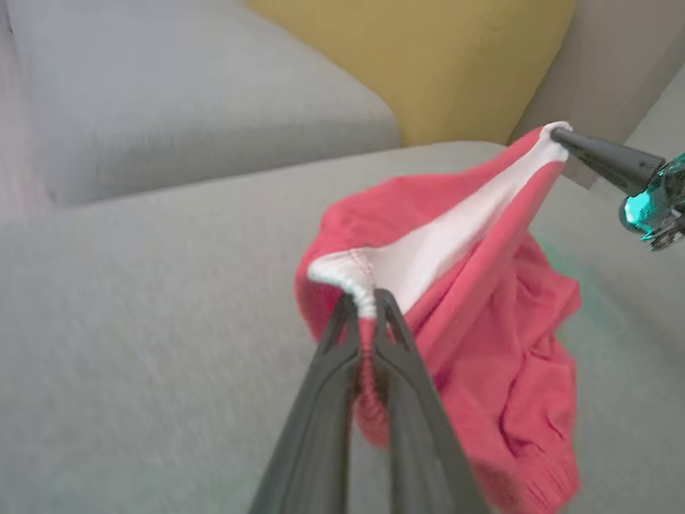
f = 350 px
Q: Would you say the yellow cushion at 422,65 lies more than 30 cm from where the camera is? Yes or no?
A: yes
